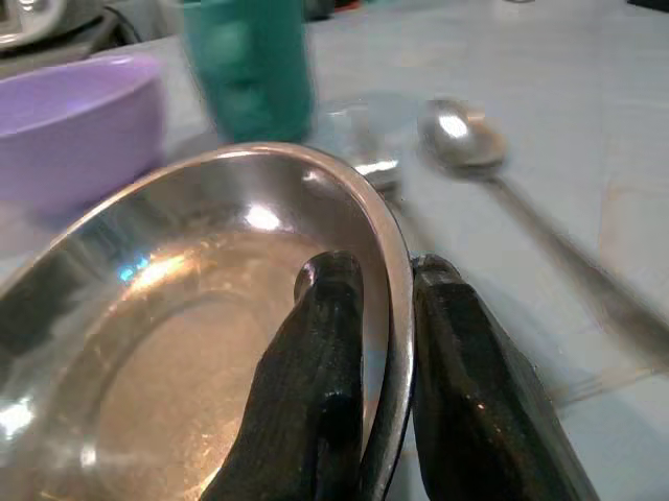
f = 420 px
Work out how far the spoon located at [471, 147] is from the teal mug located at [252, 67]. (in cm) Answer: distance from the spoon located at [471, 147] to the teal mug located at [252, 67] is roughly 12.3cm
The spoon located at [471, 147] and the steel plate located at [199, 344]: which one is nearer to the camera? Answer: Between the spoon located at [471, 147] and the steel plate located at [199, 344], the one closer to the camera is the steel plate.
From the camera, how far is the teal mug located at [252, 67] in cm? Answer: The teal mug located at [252, 67] has a depth from the camera of 22.6cm.
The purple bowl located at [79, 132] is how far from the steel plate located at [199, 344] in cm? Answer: Measured point to point, the steel plate located at [199, 344] and the purple bowl located at [79, 132] are 13.5cm apart.
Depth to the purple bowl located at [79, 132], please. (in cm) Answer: The range from the camera to the purple bowl located at [79, 132] is 21.1cm.
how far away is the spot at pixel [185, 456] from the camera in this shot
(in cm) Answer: The spot at pixel [185, 456] has a depth from the camera of 12.1cm.
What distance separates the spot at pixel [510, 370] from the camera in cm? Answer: Along the camera's viewing axis, the spot at pixel [510, 370] is 6.3cm out.
